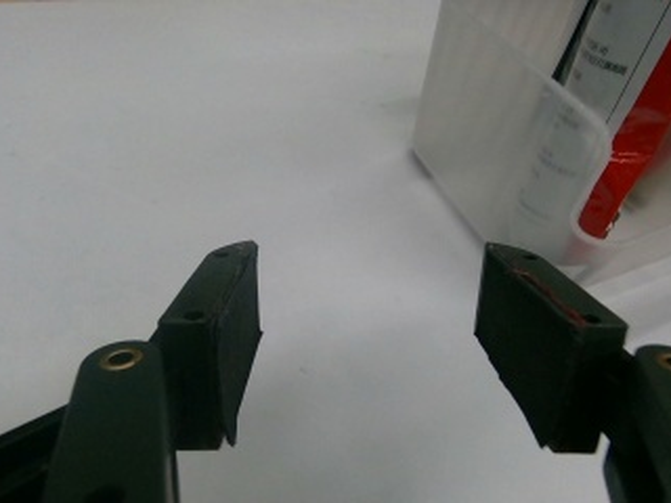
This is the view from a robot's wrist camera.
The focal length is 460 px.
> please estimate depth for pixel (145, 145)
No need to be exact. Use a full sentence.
The camera sees pixel (145, 145) at a depth of 25 centimetres.
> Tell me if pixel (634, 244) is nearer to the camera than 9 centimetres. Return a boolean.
false
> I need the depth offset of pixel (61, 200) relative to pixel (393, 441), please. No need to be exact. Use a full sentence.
From the viewpoint, pixel (61, 200) is farther than pixel (393, 441) by approximately 5 centimetres.
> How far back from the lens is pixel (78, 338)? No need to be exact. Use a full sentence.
In camera coordinates, pixel (78, 338) has a depth of 18 centimetres.
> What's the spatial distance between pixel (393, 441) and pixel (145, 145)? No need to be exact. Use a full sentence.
The 3D distance between pixel (393, 441) and pixel (145, 145) comes to 20 centimetres.
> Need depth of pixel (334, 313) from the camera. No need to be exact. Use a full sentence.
Pixel (334, 313) has a depth from the camera of 20 centimetres.
